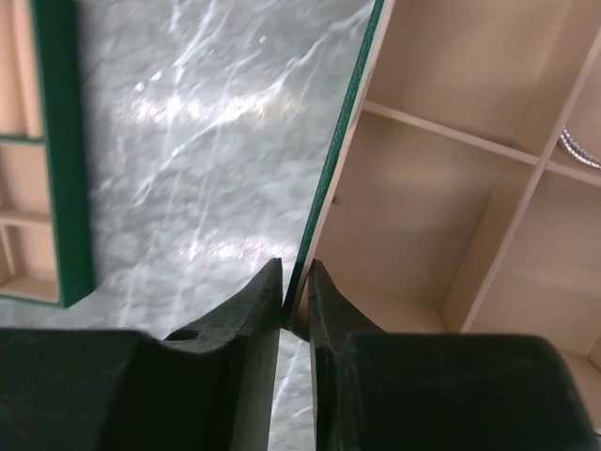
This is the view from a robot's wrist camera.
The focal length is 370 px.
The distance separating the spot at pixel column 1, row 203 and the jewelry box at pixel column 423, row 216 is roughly 230 millimetres.
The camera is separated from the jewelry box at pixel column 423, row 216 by 176 millimetres.
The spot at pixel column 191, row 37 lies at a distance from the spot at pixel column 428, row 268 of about 159 millimetres.
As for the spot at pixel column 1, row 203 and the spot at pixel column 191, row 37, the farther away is the spot at pixel column 1, row 203.
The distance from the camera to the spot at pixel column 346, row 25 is 162 millimetres.
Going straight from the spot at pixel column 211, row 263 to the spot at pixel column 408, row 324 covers 107 millimetres.
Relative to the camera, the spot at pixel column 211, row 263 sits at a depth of 202 millimetres.
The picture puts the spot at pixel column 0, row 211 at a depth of 204 millimetres.
